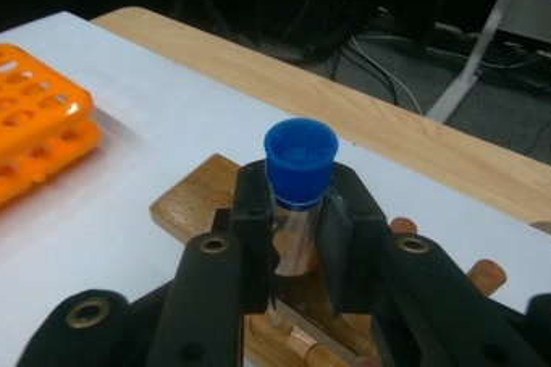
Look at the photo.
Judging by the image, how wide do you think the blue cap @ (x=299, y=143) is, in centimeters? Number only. 1.3
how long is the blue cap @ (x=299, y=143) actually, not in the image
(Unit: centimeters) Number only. 2.0
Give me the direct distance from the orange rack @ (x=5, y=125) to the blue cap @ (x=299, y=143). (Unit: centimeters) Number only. 21.6
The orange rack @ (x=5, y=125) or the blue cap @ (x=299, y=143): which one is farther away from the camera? orange rack
